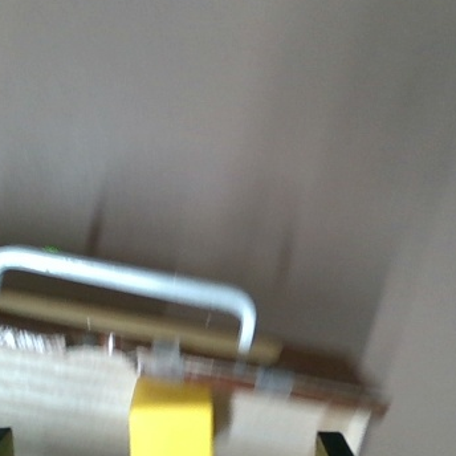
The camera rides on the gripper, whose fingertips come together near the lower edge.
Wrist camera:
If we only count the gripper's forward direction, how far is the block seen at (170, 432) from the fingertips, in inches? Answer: 5.7 inches.
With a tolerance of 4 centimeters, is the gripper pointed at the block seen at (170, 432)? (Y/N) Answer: N.
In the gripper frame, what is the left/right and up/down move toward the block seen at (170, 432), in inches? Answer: 0.3 inches to the left; 2.6 inches down.
